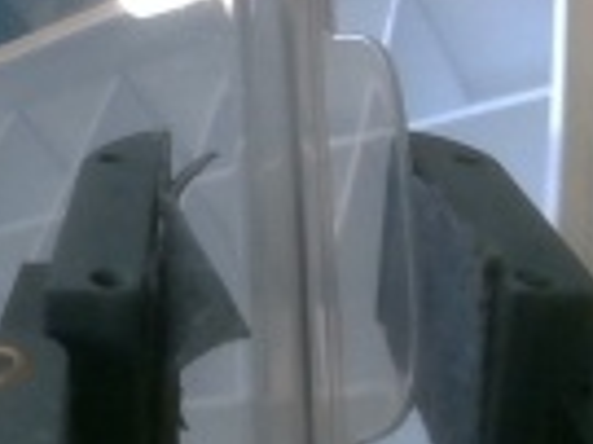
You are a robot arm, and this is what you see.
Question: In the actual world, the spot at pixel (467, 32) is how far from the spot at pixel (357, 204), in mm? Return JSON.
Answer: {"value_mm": 230}

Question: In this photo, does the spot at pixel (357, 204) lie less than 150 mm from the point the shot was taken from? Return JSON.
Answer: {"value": true}

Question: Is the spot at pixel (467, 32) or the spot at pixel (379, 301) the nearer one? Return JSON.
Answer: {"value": "spot at pixel (379, 301)"}

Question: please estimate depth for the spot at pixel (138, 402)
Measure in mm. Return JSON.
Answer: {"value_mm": 77}

